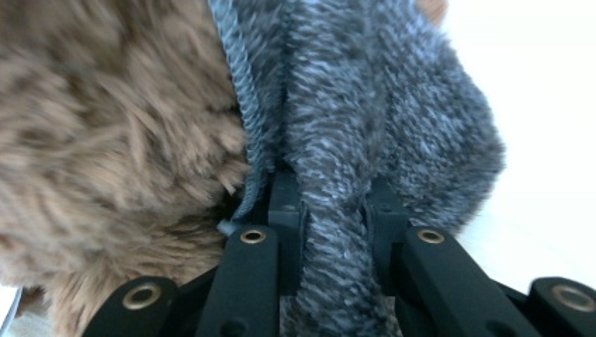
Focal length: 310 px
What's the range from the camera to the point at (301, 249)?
77 millimetres
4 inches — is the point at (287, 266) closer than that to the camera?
Yes
